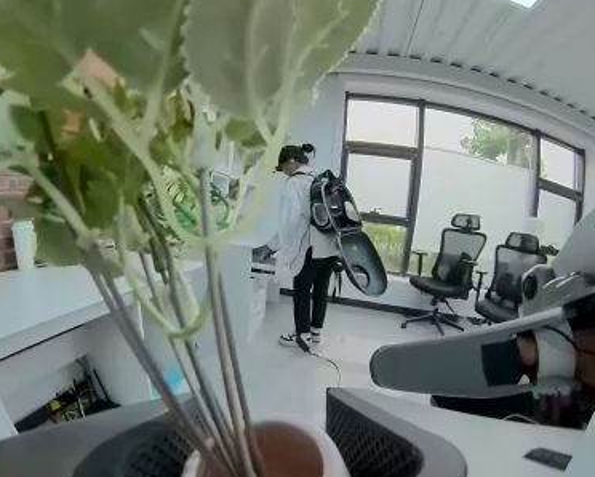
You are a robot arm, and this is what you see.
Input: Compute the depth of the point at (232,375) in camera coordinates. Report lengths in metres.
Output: Approximately 0.06 m.
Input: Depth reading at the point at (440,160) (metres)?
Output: Approximately 2.78 m.
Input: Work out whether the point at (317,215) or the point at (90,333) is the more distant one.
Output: The point at (317,215).
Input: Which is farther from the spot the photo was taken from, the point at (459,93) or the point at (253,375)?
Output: The point at (459,93).
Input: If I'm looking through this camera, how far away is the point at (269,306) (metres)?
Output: Approximately 2.43 m.
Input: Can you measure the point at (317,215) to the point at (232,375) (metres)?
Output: Approximately 1.62 m.
